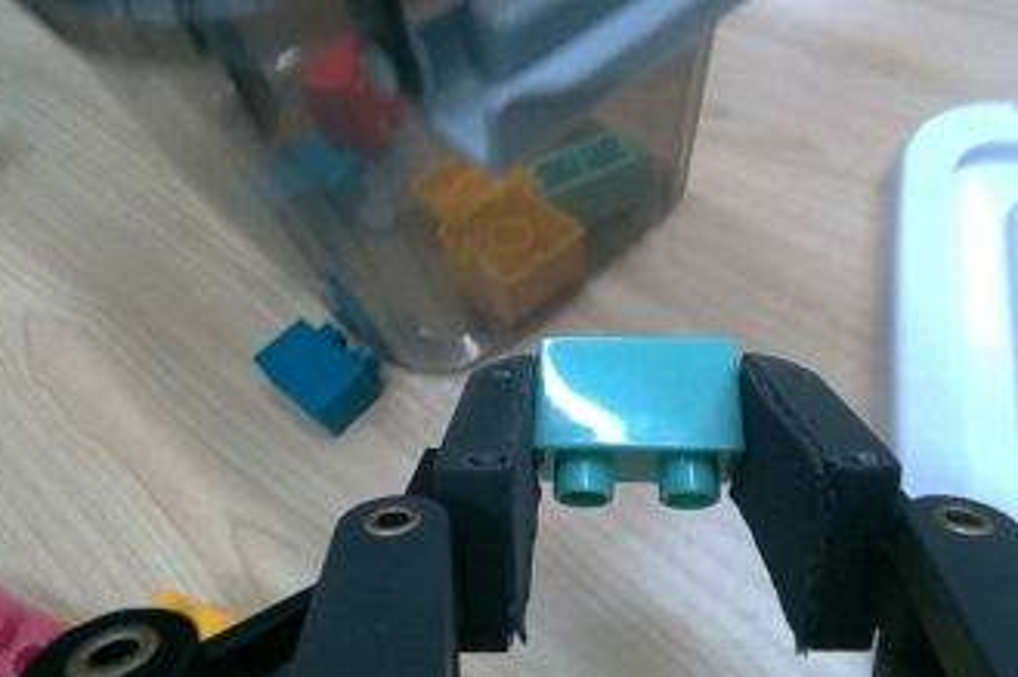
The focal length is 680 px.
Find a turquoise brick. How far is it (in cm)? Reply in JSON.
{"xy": [642, 403], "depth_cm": 9.0}
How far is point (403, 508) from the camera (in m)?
0.071
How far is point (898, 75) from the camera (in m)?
0.266
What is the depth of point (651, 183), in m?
0.207
